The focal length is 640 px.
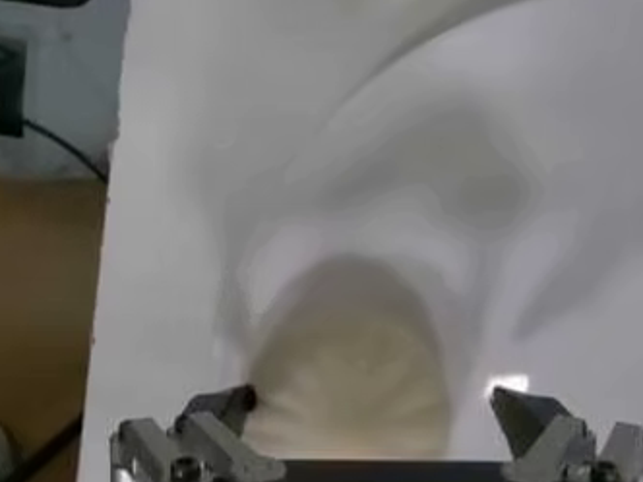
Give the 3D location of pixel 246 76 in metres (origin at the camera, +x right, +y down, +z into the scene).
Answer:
(-0.030, -0.067, 0.261)

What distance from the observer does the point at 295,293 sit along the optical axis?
25.4 cm

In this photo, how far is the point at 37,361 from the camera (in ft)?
3.659

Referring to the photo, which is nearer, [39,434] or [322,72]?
[322,72]

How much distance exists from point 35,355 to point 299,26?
1.027m

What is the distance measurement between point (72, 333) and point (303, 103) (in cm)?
97.2

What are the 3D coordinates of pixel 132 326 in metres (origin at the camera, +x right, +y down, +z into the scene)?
(-0.080, 0.036, 0.271)

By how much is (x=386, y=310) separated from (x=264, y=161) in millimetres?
78

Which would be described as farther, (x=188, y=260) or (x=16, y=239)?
(x=16, y=239)

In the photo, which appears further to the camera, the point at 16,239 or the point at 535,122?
the point at 16,239

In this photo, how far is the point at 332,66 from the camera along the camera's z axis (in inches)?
10.11

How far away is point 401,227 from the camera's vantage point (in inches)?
9.84

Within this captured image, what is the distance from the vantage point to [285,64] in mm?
259

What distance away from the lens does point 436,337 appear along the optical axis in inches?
9.98

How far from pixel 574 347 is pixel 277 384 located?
0.397 feet

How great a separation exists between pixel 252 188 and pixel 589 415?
0.164 metres

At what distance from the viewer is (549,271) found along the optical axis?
247 millimetres

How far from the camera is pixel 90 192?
109.2 cm

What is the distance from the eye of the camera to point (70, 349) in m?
1.108

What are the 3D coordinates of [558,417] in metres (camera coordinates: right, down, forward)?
(0.070, 0.052, 0.182)
